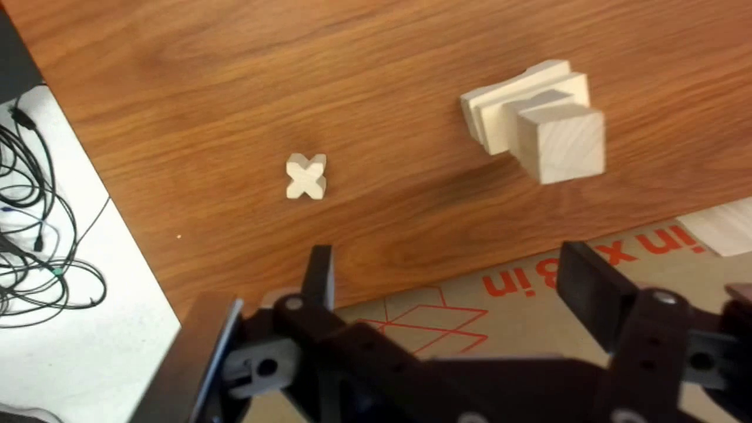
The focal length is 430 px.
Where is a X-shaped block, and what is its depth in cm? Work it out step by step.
Position in the image: (304, 169)
Edge pixels: (289, 176), (324, 176)
Apparent size = 324 - 289 = 35 px
Actual size ≈ 2.3 cm
Depth = focal length · actual size / apparent size = 430 · 2.3 / 35 = 28.3 cm
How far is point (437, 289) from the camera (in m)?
0.343
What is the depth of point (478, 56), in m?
0.275
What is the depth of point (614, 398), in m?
0.074
